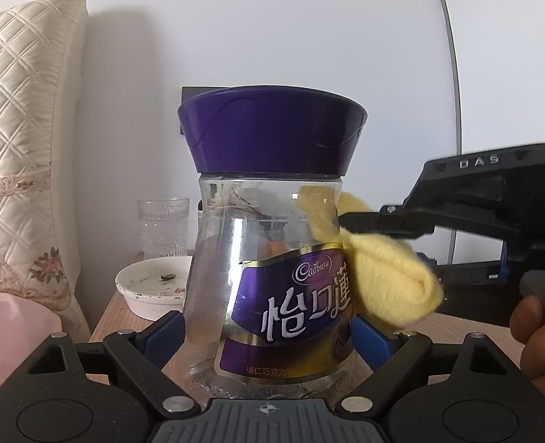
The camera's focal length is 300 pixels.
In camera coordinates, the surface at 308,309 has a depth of 11.5 centimetres.
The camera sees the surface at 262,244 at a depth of 11.6 centimetres.
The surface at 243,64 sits 49.8 centimetres from the camera.
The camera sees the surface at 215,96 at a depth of 10.2 centimetres.
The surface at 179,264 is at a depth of 36.9 centimetres.
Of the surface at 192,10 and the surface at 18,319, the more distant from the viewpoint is the surface at 192,10.
